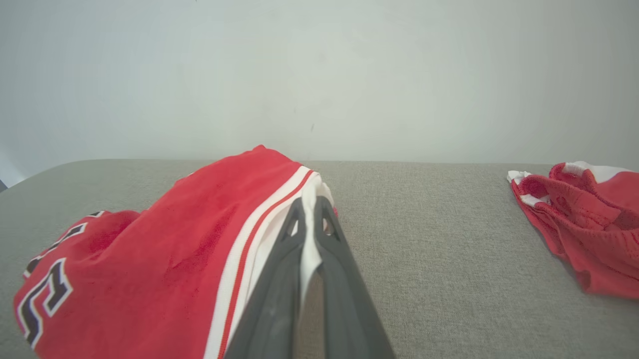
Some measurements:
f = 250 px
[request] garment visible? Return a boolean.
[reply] true
